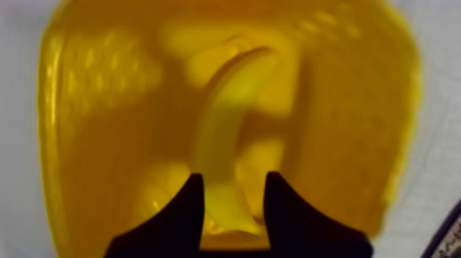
- Depth reading at the spot at (5, 122)? Use m. Answer in JSON.
- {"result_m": 0.231}
- Say how much deeper the spot at (444, 210) sits than the spot at (442, 22). Use m. Answer in JSON.
- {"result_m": 0.033}
- Find the depth of the spot at (20, 124). Use m. Answer in JSON.
- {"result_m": 0.229}
- in the picture how much farther away the spot at (12, 206) is than the spot at (449, 79)
Use m. Answer in JSON.
- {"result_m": 0.050}
- What distance separates the spot at (34, 226) from the camera? Use m. Answer in JSON.
- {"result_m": 0.249}
